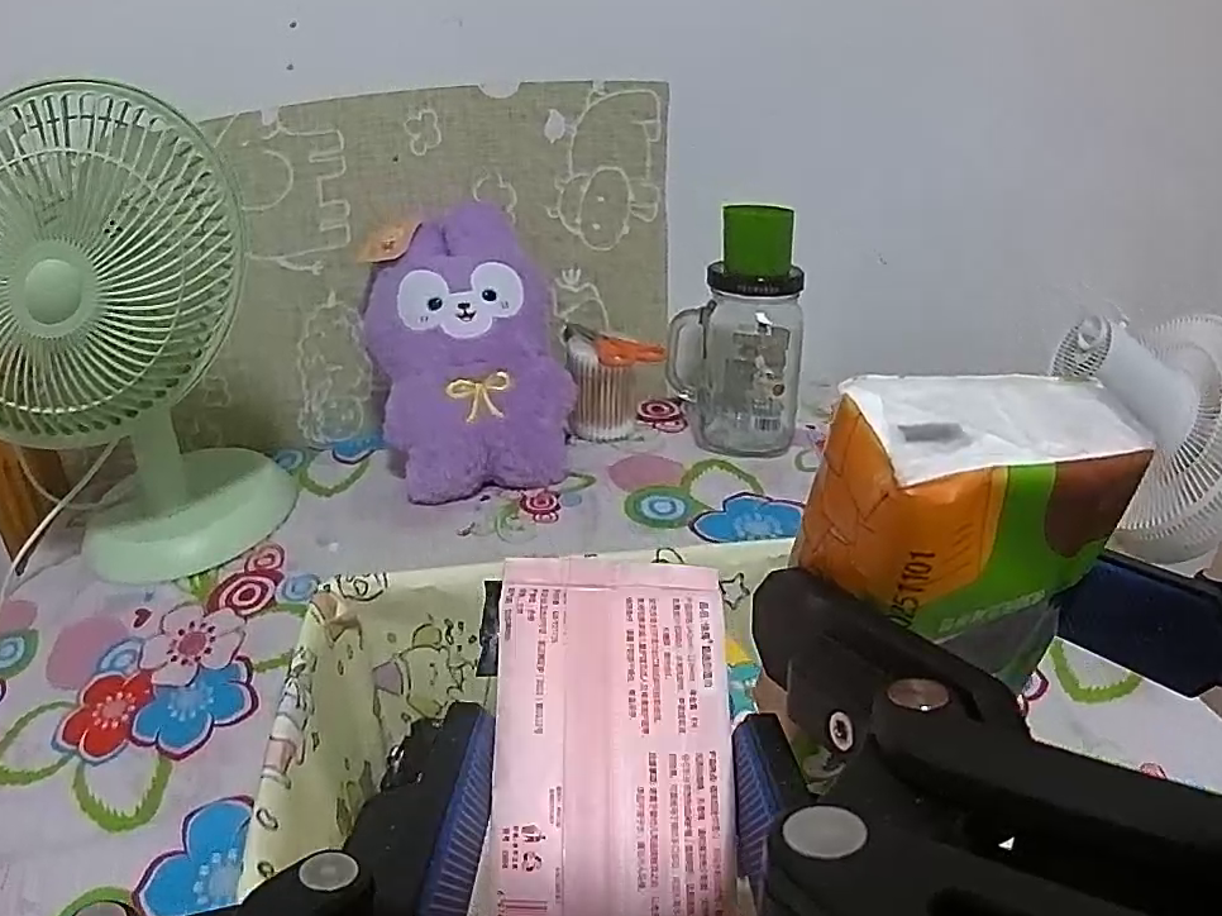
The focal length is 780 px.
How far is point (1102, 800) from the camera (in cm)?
5.7
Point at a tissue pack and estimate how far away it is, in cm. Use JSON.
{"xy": [967, 504], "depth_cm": 9.1}
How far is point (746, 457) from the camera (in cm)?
58.7
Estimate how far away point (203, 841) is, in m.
0.284
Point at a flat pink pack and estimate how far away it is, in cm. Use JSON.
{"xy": [619, 833], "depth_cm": 10.8}
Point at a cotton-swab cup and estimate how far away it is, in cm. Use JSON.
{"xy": [606, 390], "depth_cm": 59.3}
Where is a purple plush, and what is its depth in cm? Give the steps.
Position in the image: (467, 365)
Opposite edges: (377, 373), (557, 333)
Size in pixels = √((557 - 377)² + (373 - 333)²) = 184 px
Real size ≈ 13.3 cm
Distance = focal length × real size / size in pixels = 780 × 13.3 / 184 = 56.4 cm
